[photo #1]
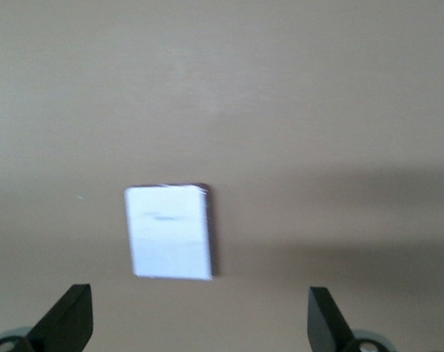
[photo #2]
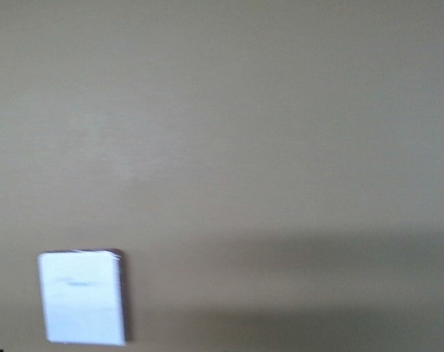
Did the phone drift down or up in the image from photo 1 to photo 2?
down
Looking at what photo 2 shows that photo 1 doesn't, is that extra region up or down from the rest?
up
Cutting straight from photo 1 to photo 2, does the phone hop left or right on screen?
left
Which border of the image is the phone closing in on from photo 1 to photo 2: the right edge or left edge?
left edge
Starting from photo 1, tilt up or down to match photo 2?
up
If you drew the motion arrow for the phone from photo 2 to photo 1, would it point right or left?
right
